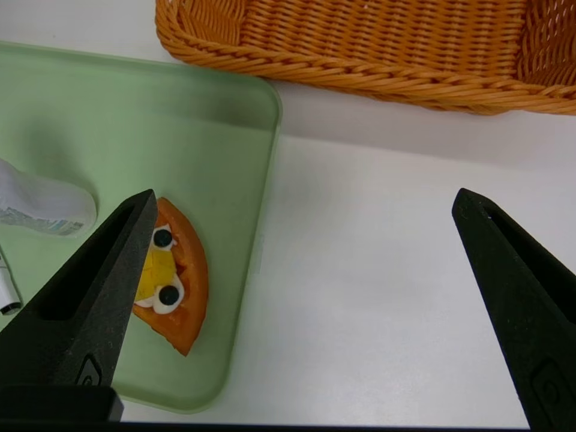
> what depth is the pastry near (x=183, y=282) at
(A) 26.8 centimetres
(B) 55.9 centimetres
(A)
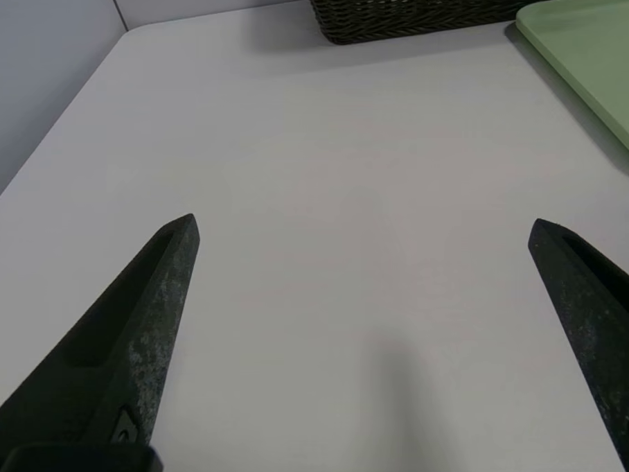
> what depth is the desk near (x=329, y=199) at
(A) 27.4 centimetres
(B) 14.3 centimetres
(A)
